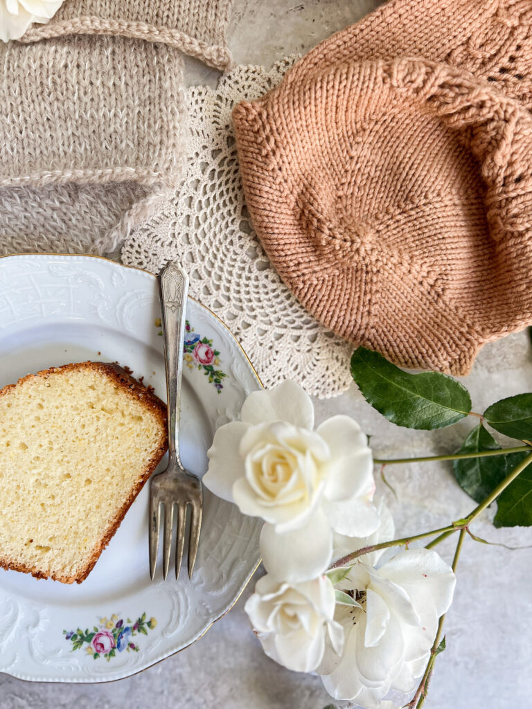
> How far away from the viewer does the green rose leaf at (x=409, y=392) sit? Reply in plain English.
342 mm, roughly.
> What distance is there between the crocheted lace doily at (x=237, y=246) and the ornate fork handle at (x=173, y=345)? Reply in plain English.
Estimated: 64 mm.
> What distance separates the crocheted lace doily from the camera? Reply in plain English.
That's 381 mm.
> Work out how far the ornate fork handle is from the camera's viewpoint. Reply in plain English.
Close to 358 mm.
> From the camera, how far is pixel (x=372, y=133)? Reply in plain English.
368 mm.
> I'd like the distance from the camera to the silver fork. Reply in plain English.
It's roughly 367 mm from the lens.
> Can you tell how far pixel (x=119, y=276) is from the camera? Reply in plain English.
That's 360 mm.
